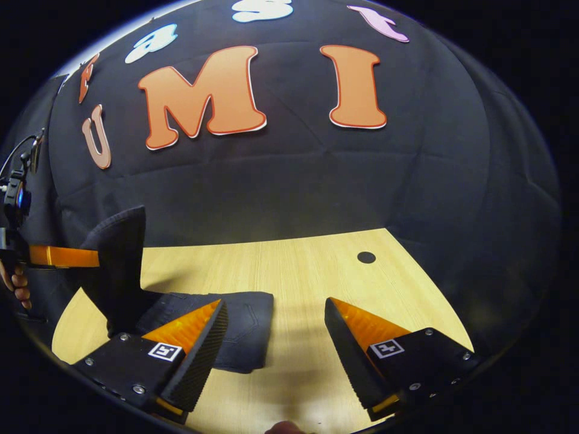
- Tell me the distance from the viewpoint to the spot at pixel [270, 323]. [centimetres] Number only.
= 29.3
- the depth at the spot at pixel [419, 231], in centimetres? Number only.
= 56.7
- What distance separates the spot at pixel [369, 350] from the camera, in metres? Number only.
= 0.068
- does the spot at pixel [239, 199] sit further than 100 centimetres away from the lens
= No
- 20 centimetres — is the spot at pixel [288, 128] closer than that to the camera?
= No
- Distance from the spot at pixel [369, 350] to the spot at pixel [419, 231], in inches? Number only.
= 25.6
